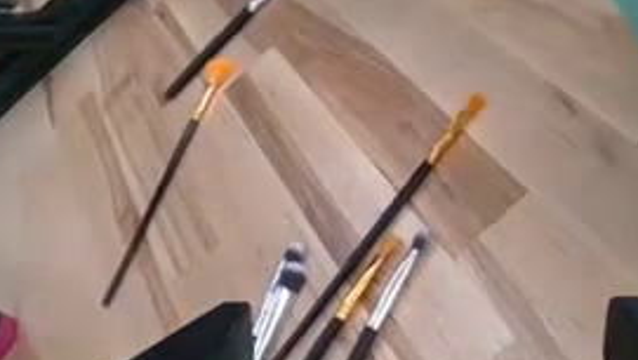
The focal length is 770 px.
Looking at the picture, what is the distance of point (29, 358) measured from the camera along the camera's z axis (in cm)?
46.6

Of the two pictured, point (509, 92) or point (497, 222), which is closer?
point (497, 222)

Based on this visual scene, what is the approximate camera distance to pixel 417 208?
352 mm

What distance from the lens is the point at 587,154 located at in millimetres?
314

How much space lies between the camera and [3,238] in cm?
56.8

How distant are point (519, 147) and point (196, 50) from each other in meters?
0.290

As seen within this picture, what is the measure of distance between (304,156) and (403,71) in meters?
0.071

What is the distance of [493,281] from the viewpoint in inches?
12.07

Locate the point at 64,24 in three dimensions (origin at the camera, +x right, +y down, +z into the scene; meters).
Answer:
(-0.219, -0.134, 0.676)

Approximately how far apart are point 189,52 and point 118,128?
7.4cm

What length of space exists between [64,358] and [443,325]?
0.801ft

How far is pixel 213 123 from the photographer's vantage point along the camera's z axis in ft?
1.607

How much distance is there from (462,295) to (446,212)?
4.4 cm

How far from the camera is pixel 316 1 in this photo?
0.501m

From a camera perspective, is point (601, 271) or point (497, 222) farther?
point (497, 222)

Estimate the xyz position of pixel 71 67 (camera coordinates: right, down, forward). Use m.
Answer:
(-0.209, -0.096, 0.666)

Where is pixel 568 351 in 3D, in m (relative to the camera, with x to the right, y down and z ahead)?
(0.091, 0.063, 0.271)

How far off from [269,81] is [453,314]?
0.733 ft

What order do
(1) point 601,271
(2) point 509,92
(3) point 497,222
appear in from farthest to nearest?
(2) point 509,92 → (3) point 497,222 → (1) point 601,271

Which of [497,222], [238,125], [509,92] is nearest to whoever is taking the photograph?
[497,222]

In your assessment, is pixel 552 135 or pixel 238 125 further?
pixel 238 125

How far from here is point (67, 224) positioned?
20.76 inches

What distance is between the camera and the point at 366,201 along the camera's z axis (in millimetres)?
375
